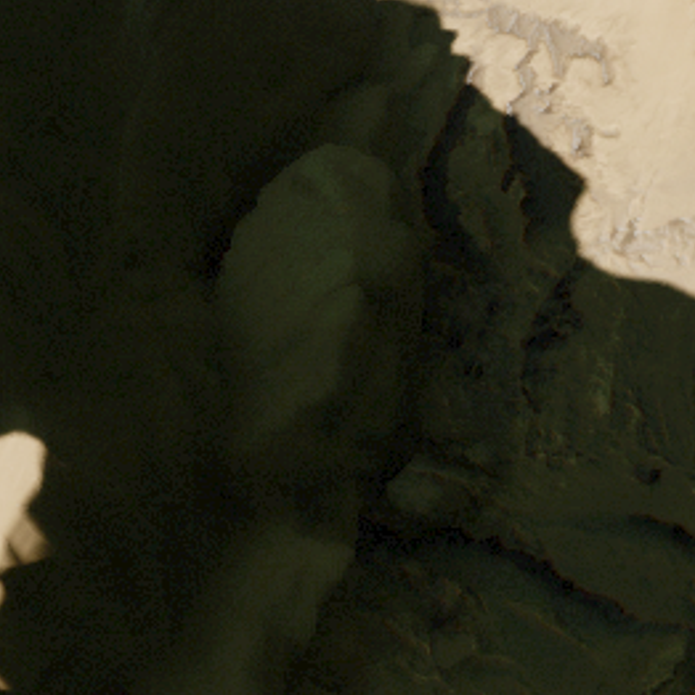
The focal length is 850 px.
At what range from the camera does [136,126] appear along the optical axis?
653 inches

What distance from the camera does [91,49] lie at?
12.7 m

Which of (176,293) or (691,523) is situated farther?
(176,293)

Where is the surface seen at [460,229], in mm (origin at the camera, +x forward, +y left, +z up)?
(16383, -1829, 2062)

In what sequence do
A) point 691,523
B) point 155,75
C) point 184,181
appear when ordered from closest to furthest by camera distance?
point 691,523 → point 155,75 → point 184,181

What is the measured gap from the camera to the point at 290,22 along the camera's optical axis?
19.4 meters

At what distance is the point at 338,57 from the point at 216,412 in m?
10.5

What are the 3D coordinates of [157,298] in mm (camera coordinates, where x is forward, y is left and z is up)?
(14306, 3334, 817)

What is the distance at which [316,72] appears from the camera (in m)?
19.6

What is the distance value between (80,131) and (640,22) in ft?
32.2

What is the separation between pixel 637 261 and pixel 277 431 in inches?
235

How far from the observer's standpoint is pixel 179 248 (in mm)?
17139

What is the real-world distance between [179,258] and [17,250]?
5.58 metres

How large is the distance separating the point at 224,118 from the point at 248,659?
1148cm

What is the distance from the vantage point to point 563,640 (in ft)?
35.9

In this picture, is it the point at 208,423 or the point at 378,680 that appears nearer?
the point at 378,680

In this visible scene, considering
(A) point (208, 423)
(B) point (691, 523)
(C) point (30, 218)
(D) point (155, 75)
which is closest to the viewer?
(B) point (691, 523)

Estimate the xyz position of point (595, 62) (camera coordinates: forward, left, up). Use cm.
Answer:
(1701, -417, 502)

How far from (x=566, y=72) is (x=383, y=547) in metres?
9.99

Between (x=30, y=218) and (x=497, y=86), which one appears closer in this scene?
(x=30, y=218)

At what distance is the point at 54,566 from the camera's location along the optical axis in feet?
31.4

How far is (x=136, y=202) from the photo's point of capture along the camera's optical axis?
17053mm

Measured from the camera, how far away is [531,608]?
11.4 meters
